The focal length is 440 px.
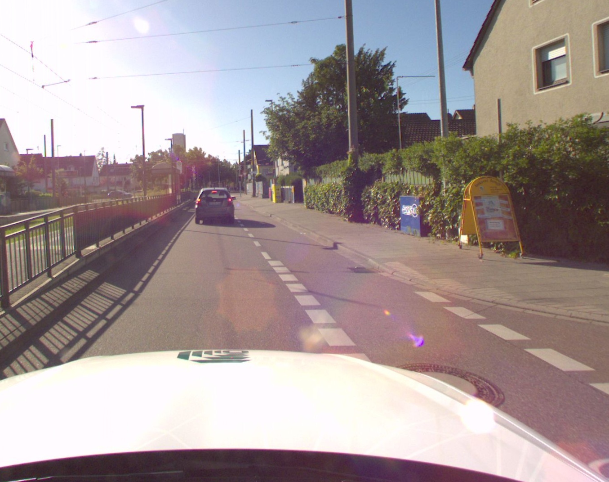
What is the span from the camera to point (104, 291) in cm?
609

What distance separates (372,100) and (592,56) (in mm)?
9907

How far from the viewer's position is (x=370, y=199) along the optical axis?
1536cm

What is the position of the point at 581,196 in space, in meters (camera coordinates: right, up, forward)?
(4.50, 0.81, 8.55)

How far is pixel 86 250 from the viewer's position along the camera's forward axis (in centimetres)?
831

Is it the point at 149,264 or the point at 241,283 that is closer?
the point at 241,283

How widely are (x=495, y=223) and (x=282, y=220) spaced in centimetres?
1111

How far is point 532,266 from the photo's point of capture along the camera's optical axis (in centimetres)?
824

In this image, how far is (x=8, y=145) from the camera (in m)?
53.0

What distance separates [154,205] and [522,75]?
14319 millimetres

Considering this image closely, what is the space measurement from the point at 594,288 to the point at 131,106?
15.1 metres

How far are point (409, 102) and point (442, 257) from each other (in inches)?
772

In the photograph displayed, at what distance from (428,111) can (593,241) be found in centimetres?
6754

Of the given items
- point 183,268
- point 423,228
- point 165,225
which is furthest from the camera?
point 165,225

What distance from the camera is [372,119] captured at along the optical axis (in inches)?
906

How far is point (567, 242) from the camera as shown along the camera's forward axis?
8.86m

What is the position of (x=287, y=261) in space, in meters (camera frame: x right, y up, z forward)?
(-0.43, -0.39, 9.03)

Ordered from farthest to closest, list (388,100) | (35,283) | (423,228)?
1. (388,100)
2. (423,228)
3. (35,283)

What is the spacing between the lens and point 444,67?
10.7m

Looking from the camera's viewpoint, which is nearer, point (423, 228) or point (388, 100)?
point (423, 228)

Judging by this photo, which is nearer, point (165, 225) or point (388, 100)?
point (165, 225)

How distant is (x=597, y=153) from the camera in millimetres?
8662

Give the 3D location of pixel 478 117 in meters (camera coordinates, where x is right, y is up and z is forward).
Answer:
(6.46, 4.78, 18.26)
